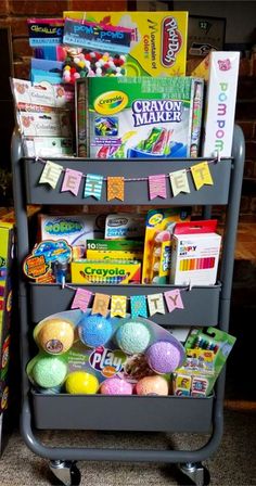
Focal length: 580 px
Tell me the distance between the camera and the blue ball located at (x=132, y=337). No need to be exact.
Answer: 122 cm
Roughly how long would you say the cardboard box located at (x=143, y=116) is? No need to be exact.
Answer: 25 cm
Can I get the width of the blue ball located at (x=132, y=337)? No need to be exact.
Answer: 7 cm
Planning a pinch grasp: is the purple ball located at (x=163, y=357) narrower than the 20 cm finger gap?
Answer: yep
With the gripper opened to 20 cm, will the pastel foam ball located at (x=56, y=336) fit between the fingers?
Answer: yep
